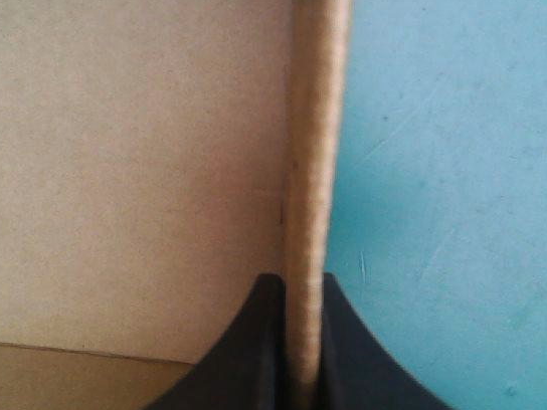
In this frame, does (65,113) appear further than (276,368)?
Yes

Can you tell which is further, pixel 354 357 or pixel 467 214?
pixel 467 214

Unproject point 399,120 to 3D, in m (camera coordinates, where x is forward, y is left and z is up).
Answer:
(0.171, -0.044, 0.030)

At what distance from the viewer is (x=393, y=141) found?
172 millimetres

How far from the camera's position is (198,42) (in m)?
0.167

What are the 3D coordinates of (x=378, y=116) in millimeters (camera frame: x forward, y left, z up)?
(171, -37, 31)

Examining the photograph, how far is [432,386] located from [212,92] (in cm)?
13.5

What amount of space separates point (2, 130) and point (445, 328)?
17.4 cm

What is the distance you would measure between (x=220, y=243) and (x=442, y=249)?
0.081m

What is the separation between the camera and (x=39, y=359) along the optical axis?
191 millimetres

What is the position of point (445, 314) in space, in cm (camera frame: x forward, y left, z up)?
(18.4, -6.3, -4.0)

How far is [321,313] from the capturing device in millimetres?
98

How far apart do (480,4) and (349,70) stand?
48 millimetres

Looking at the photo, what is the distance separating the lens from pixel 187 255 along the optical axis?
7.28 inches

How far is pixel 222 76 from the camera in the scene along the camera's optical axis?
0.170 metres

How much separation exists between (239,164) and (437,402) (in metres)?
0.119

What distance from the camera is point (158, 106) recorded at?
0.173 metres

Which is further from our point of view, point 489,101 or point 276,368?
point 489,101

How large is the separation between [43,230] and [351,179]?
113mm

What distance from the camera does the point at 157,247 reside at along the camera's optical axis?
185 millimetres

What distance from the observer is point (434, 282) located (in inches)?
7.15
